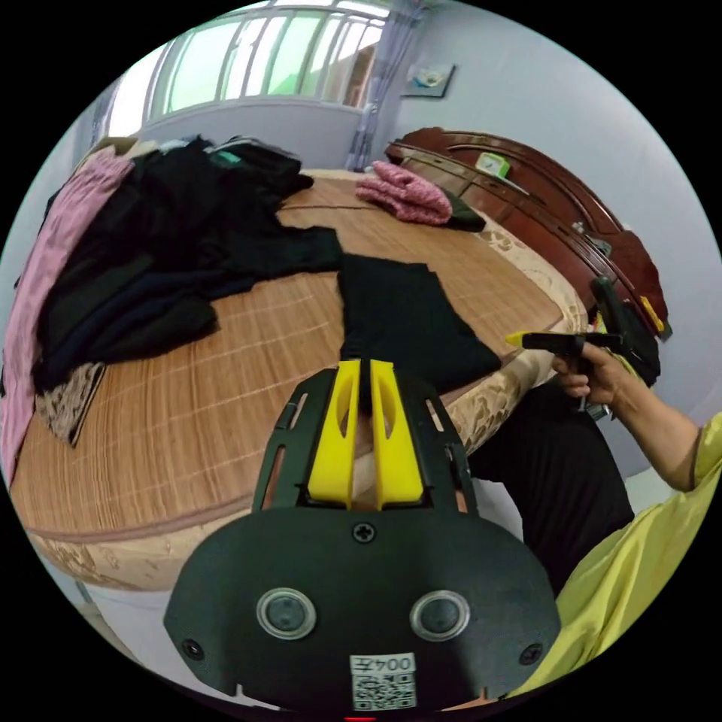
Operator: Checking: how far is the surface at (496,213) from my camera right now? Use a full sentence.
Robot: The depth of the surface at (496,213) is 0.975 meters.
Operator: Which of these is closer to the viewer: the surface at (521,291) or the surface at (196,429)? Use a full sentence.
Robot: When the surface at (521,291) and the surface at (196,429) are compared by distance to the camera, the closer is the surface at (196,429).
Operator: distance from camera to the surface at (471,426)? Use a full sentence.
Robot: Looking through the camera, the surface at (471,426) is about 0.325 meters away.
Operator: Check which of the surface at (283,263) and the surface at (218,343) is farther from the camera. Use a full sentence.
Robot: Depth comparison of the surface at (283,263) and the surface at (218,343): the farther is the surface at (283,263).
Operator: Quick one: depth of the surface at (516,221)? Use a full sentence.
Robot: The surface at (516,221) appears at a camera distance of 0.899 meters.
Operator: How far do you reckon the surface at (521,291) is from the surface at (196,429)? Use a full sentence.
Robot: The surface at (521,291) and the surface at (196,429) are 1.059 meters apart.
